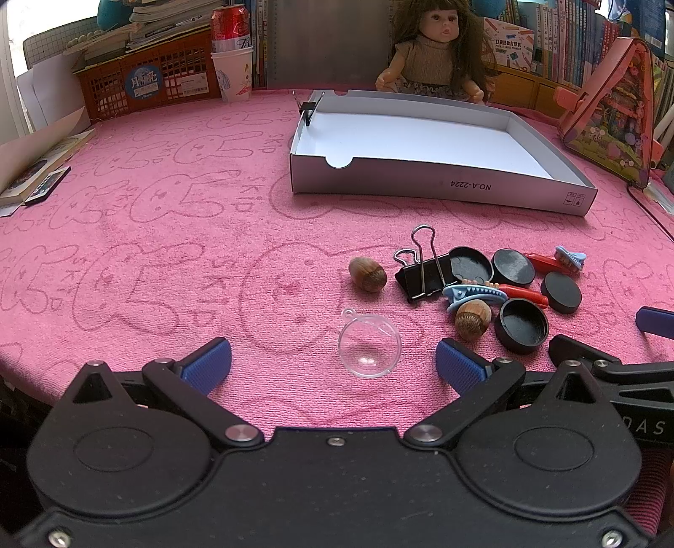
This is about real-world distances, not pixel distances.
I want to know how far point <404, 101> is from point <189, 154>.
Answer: 290 millimetres
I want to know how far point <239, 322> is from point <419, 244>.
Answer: 127 millimetres
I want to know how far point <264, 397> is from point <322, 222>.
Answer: 131 millimetres
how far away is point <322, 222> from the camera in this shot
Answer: 225 millimetres
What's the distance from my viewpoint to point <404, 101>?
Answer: 387 millimetres
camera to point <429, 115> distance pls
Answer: 396 millimetres
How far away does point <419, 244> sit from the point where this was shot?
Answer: 209 millimetres
